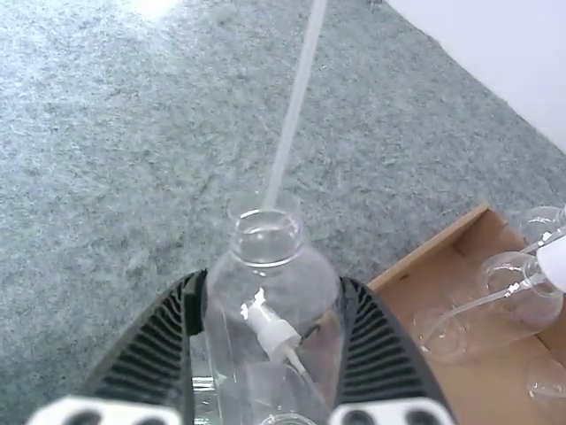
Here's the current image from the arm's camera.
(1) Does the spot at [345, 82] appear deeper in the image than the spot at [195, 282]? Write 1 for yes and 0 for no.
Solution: 1
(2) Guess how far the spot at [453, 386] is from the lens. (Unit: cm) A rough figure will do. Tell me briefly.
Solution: Somewhere near 27 cm.
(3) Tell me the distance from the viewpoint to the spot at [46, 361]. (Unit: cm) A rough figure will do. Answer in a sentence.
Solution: The camera is 22 cm from the spot at [46, 361].
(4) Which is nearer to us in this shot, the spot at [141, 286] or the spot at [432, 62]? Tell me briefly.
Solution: Should be the spot at [141, 286].
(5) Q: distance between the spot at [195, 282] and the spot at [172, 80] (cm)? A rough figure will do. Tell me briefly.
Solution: Close to 28 cm.
